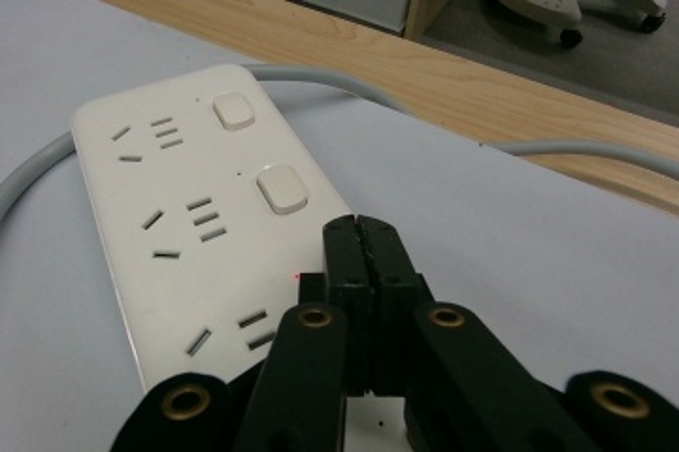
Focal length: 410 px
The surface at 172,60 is 0 cm above the tabletop.
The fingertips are 3 cm off the tabletop.
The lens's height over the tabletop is 13 cm.
